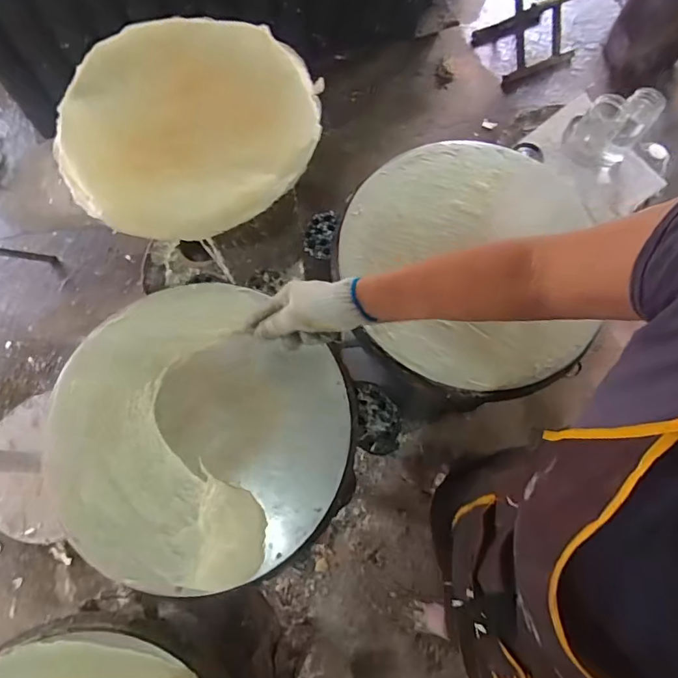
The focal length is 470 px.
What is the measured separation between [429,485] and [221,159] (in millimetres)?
1045

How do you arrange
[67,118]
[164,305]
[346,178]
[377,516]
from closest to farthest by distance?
[164,305], [67,118], [377,516], [346,178]

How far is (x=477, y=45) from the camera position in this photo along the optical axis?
187.0 cm

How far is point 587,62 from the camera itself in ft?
6.151

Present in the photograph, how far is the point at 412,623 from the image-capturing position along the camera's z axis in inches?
48.47

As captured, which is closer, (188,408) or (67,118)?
(188,408)

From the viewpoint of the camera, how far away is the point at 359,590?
1.249 metres

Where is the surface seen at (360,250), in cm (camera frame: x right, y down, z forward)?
(3.1, -12.9, 68.5)

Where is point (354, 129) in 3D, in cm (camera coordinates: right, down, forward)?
(5.5, -75.0, 168.4)

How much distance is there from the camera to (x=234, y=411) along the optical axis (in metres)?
0.621

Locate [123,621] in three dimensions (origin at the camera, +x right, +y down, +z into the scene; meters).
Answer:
(-0.264, 0.346, 0.577)

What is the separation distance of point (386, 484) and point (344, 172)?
115.3 centimetres

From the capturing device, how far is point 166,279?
1.108 metres

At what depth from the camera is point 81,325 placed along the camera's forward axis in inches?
62.48

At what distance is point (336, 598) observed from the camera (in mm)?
1307

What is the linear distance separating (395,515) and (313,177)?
1.240 meters

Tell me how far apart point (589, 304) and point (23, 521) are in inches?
60.62

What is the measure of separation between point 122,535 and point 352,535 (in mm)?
895

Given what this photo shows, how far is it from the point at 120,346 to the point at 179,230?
7.06 inches

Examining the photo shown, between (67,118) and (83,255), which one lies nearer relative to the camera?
(67,118)

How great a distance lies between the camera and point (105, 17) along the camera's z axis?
136.8 centimetres

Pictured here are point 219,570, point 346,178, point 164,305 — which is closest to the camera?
point 219,570
